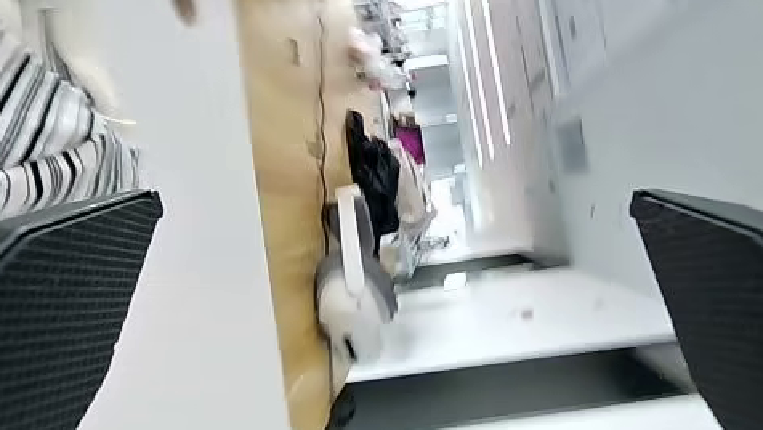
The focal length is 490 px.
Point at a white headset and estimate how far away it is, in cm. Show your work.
Pixel: (358, 304)
Endpoints: (316, 286), (382, 266)
Size in the image = sqrt((382 - 316)**2 + (286 - 266)**2) = 69 px
Actual size ~ 9.6 cm
Depth = focal length * actual size / size in the image = 490 * 9.6 / 69 = 68.2 cm
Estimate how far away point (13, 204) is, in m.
0.198
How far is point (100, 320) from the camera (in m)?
0.083
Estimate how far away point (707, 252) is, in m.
0.072
